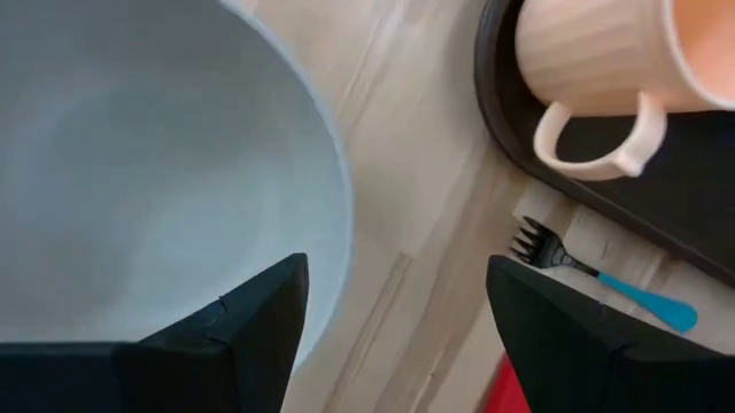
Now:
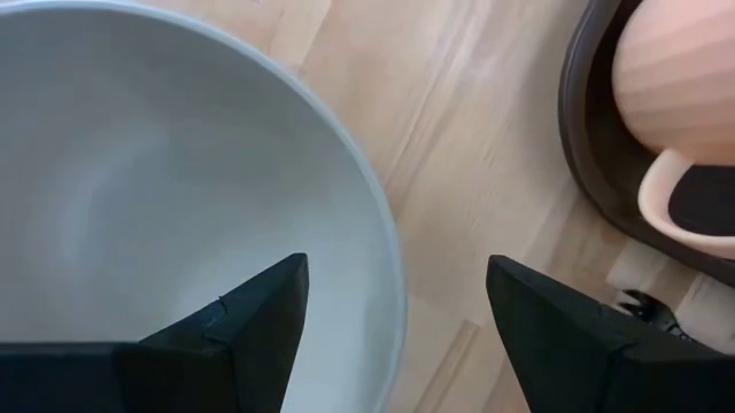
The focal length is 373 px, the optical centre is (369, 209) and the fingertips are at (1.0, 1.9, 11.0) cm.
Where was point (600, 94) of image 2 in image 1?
[505, 57]
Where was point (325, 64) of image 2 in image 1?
[274, 16]
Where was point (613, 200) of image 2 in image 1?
[516, 144]
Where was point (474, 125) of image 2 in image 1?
[406, 79]
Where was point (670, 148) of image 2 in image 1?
[556, 101]
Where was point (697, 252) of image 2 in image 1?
[578, 186]
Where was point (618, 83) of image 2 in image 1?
[519, 45]
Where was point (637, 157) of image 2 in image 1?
[532, 111]
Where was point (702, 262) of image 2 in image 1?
[581, 193]
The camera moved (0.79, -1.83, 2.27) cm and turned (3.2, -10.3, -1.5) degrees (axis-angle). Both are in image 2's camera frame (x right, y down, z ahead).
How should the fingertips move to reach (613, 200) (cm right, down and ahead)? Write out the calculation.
In image 1: (516, 144)
Lens distortion: small
With the camera's turn undone = (516, 144) rotated by (-3.2, 10.3, 1.5) degrees = (600, 165)
Disparity in y = 165 - 200 = -35 px
Pixels from centre = 165 - 209 = -44 px
Depth = (focal length * move down - pixels from centre * move ahead) / disparity = (373 * (-1.83) - (-44) * 2.27) / (-35) = (-682.59 - (-99.88)) / (-35) = -582.71 / (-35) = 16.6 cm
Right of the camera ~ 11.0 cm
Down from the camera ~ -0.4 cm
Offset = (right, down, depth) - fingertips = (11.0, -0.4, 16.6) - (1.0, 1.9, 11.0) = (10.0, -2.3, 5.6) cm
Between the fingers? no
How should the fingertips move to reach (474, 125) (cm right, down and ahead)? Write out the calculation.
In image 1: (406, 79)
Lens distortion: small
With the camera's turn undone = (406, 79) rotated by (-3.2, 10.3, 1.5) degrees = (478, 100)
Disparity in y = 100 - 125 = -25 px
Pixels from centre = 100 - 209 = -109 px
Depth = (focal length * move down - pixels from centre * move ahead) / disparity = (373 * (-1.83) - (-109) * 2.27) / (-25) = (-682.59 - (-247.43)) / (-25) = -435.16 / (-25) = 17.4 cm
Right of the camera = (x - centre x) * depth / focal length = (474 - 369) * 17.4 / 373 = 4.9 cm
Down from the camera = (y - centre y) * depth / focal length = (125 - 209) * 17.4 / 373 = -3.9 cm
Offset = (right, down, depth) - fingertips = (4.9, -3.9, 17.4) - (1.0, 1.9, 11.0) = (3.9, -5.8, 6.4) cm
Between the fingers? no
